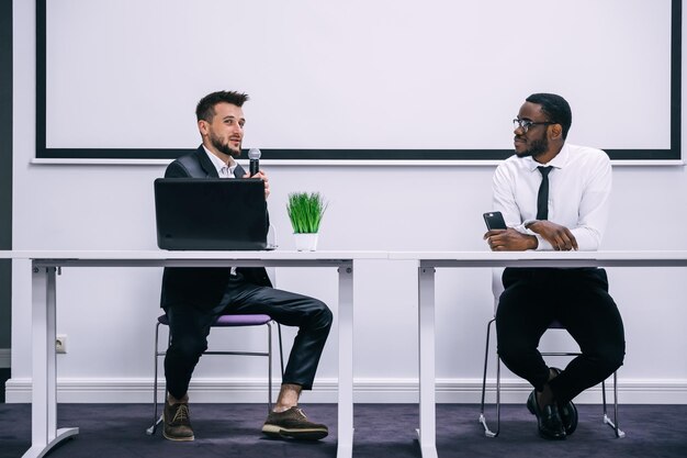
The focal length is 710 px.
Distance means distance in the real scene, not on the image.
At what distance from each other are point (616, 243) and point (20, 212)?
2.94m

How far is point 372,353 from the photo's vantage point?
3484 millimetres

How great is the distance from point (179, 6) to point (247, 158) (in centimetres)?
82

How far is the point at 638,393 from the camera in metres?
3.46

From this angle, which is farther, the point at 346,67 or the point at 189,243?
the point at 346,67

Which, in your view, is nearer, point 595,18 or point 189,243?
point 189,243

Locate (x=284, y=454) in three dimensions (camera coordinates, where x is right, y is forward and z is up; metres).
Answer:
(-0.21, 2.52, -0.80)

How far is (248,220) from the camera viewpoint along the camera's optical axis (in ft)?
7.56

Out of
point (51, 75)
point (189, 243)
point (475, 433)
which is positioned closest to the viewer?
point (189, 243)

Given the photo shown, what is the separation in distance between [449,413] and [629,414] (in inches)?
32.2

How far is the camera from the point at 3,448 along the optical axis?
2.57 m

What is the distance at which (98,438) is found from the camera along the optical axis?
2.76 metres

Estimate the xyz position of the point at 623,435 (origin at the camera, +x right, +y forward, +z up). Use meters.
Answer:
(1.12, 2.81, -0.82)

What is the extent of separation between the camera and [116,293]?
3492mm

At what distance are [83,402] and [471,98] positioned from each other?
241 cm

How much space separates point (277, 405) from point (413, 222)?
124 centimetres

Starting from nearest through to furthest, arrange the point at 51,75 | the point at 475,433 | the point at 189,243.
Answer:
the point at 189,243, the point at 475,433, the point at 51,75

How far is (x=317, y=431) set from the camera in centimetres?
263

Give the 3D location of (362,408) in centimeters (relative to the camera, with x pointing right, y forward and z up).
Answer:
(9, 336, -85)

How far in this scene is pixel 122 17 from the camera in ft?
11.3

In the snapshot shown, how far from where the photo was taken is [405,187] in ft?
11.4

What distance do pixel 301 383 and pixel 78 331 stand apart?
1.43m

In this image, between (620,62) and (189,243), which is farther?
(620,62)
